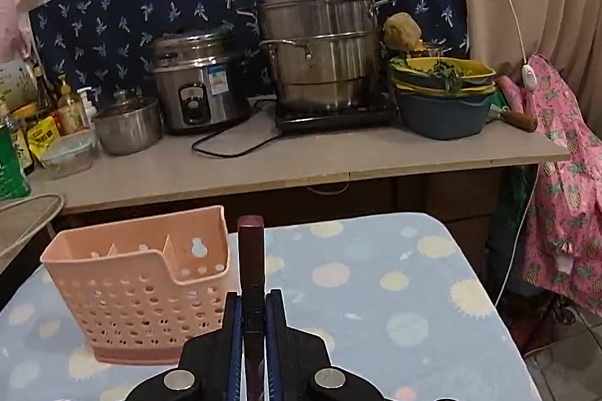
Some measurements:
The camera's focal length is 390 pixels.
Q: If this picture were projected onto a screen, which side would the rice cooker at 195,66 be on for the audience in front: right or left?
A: left
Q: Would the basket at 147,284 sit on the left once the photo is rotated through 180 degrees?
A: no
